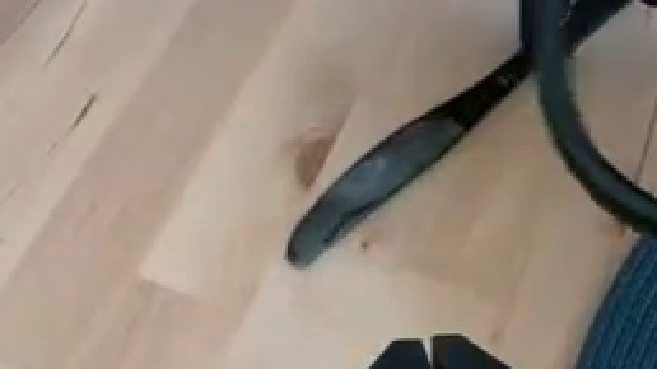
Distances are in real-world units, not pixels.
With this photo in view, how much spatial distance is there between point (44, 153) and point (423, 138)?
0.495 feet

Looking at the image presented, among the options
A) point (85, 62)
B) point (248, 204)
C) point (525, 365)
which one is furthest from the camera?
point (85, 62)

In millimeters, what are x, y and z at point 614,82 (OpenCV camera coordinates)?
(118, -42, 339)

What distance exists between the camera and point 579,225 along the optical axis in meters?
0.307

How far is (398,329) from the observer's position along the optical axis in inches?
11.38

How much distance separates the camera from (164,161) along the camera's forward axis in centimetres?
32.9

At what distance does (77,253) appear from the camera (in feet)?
1.018

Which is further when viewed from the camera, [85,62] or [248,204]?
[85,62]

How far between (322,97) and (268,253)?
7.3 cm

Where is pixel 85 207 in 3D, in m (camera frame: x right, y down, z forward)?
(-0.093, 0.009, 0.320)

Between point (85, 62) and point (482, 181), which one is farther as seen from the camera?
point (85, 62)

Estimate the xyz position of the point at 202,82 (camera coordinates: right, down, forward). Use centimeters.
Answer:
(-5.2, -4.2, 34.8)

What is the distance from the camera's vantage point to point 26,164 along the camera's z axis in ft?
1.086

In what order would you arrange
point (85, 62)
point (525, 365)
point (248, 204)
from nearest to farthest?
1. point (525, 365)
2. point (248, 204)
3. point (85, 62)

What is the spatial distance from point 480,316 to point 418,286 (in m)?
0.024

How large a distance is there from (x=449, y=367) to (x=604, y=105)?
266 millimetres

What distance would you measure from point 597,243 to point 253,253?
128 mm

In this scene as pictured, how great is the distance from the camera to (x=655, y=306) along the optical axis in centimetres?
28.5

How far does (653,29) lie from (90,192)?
24.3 cm

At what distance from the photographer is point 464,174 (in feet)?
1.050

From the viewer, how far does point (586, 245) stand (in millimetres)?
302

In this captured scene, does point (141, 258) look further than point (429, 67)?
No

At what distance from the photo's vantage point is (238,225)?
31.3 centimetres
